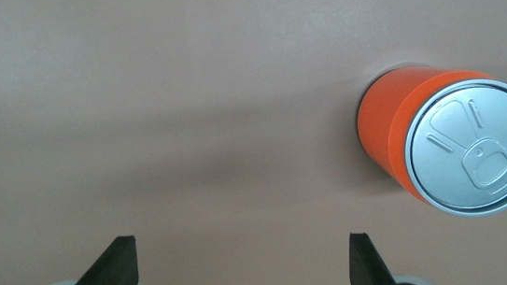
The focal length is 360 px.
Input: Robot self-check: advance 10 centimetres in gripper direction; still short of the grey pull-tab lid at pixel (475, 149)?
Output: Yes.
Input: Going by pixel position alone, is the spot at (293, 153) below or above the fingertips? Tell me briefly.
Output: In the image, the spot at (293, 153) is above the fingertips.
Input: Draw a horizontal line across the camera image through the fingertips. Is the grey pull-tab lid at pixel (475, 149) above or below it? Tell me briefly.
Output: The grey pull-tab lid at pixel (475, 149) appears above the fingertips in the camera image.
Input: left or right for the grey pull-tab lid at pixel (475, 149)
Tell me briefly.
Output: Right!
